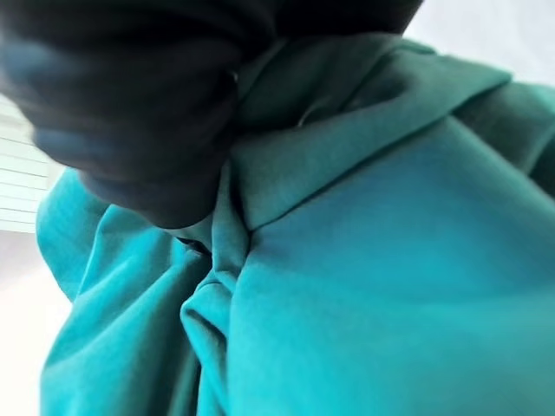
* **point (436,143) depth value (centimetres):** 7
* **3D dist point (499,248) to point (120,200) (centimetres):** 9
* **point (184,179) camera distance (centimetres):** 7
